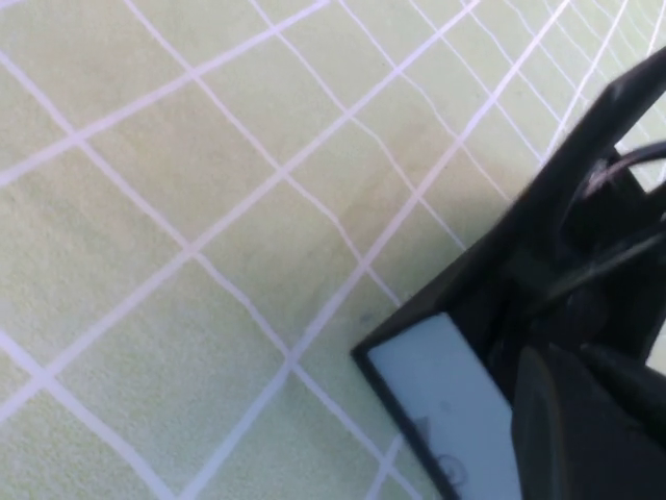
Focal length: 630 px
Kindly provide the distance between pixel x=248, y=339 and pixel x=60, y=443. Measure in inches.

around 2.0 in

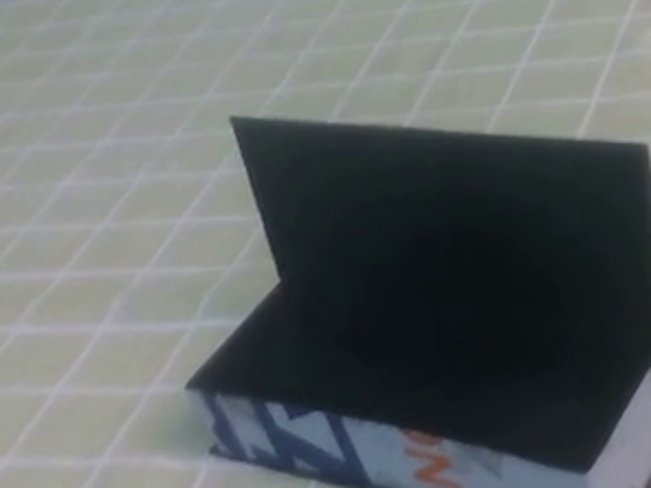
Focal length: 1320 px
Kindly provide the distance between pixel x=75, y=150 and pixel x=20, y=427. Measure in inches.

around 8.9 in

